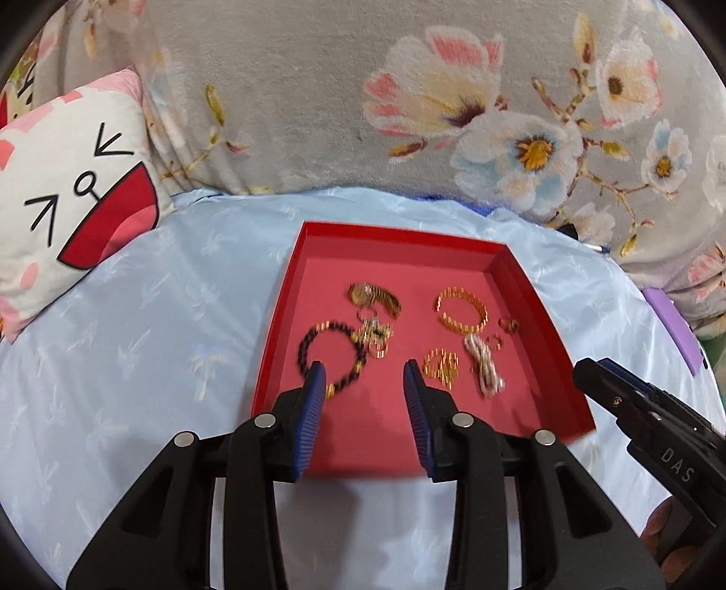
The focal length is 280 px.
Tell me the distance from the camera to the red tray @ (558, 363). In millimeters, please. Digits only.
196
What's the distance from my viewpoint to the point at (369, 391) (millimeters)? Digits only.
208
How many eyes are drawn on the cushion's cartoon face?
two
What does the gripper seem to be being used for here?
picking up or sorting jewellery
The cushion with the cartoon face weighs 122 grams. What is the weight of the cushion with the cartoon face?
122 grams
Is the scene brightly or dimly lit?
brightly
